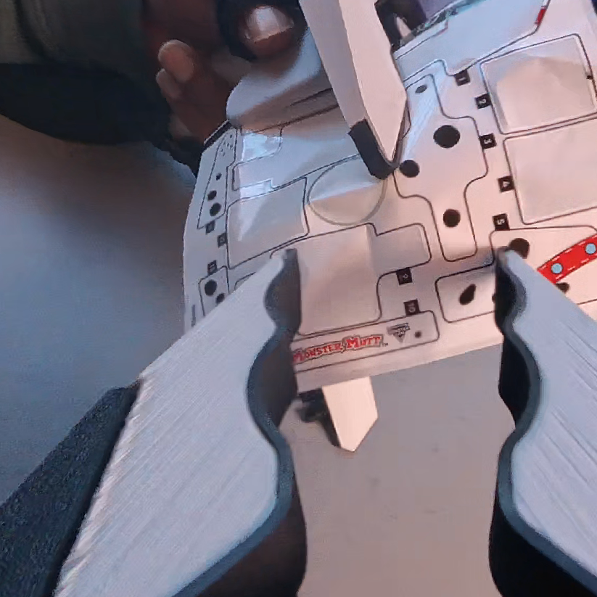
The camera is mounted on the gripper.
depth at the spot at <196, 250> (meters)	0.18
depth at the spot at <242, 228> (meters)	0.17
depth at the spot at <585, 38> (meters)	0.14
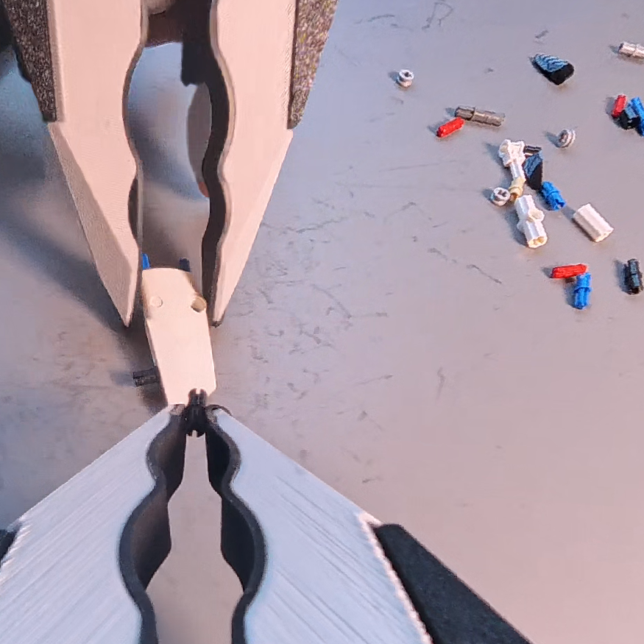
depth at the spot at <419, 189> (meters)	0.30
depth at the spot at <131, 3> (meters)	0.18
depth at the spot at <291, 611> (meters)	0.07
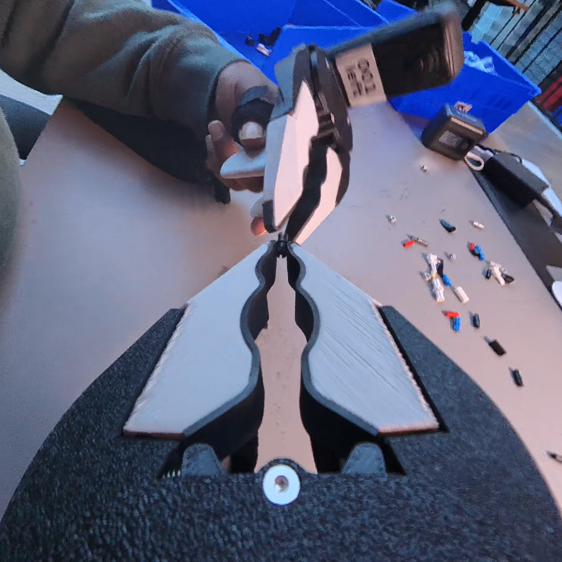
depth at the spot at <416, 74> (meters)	0.21
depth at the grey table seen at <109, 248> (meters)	0.24
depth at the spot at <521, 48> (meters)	4.40
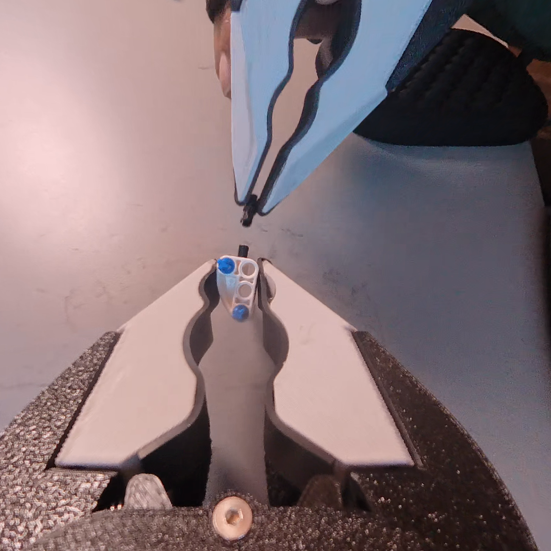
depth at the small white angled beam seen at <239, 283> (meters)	0.12
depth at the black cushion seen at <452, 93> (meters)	0.29
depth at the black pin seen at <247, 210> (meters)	0.15
